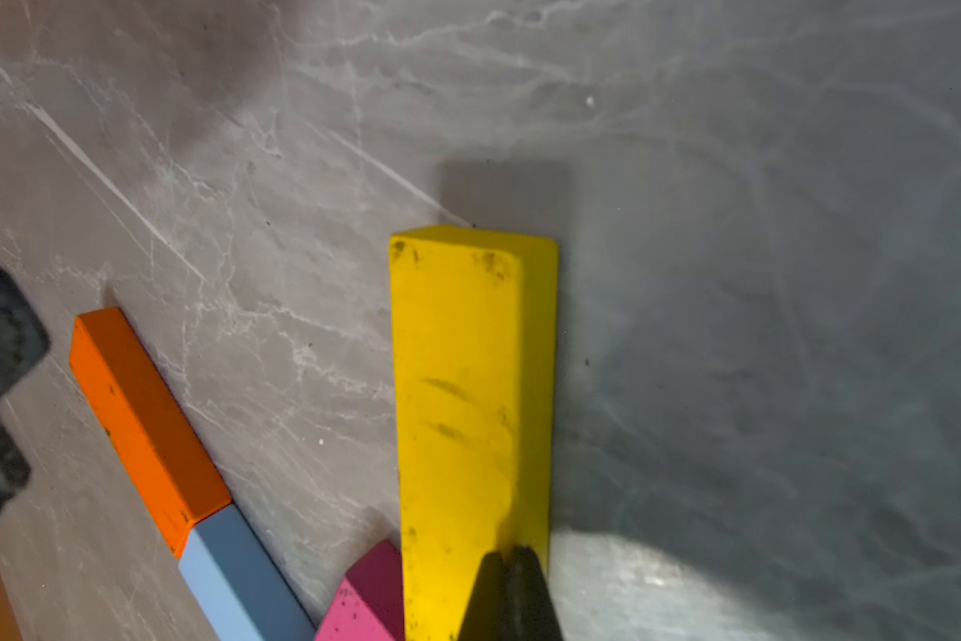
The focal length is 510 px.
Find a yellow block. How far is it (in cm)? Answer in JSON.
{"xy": [474, 284], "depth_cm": 8.7}
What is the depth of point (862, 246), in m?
0.070
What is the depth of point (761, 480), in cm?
8.3
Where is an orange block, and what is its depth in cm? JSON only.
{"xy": [160, 449], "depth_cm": 17.8}
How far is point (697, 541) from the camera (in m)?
0.091
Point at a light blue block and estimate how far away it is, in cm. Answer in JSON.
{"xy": [261, 623], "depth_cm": 16.2}
